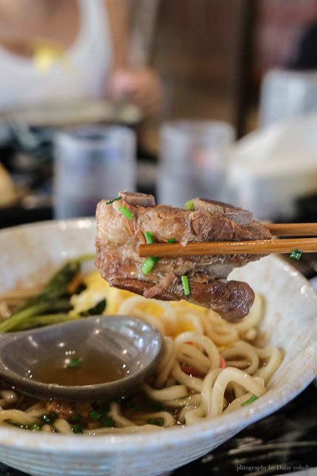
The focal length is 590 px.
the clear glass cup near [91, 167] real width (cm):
8.4
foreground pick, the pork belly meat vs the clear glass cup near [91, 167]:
pork belly meat
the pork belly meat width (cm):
5.2
